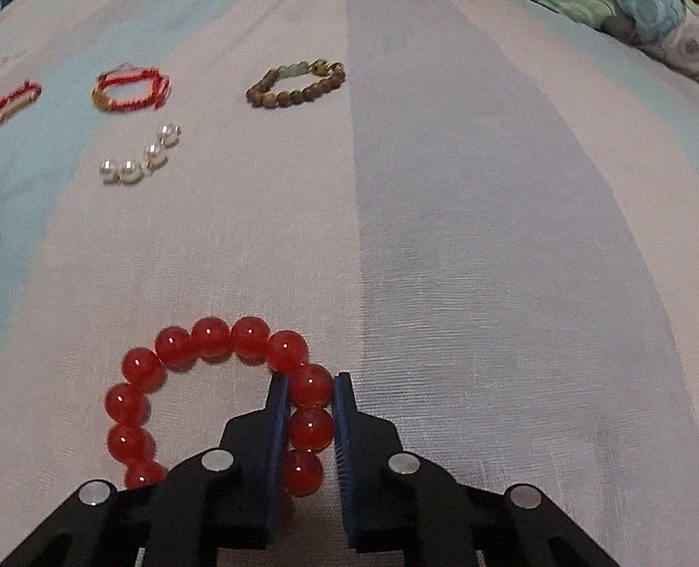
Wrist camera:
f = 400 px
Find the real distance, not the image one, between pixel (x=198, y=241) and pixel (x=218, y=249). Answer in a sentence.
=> I'd say 0.010 m.
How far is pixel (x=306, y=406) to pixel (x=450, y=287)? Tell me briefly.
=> 0.070 m
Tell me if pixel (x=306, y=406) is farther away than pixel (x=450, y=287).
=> nope
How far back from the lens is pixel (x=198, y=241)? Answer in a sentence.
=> It's about 0.150 m away.
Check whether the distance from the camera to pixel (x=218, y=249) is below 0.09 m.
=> nope
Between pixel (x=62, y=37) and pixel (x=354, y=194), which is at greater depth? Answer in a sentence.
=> Pixel (x=62, y=37) lies farther out.
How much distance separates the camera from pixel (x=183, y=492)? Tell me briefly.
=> 0.060 m.
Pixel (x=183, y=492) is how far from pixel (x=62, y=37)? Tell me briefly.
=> Around 0.643 m.
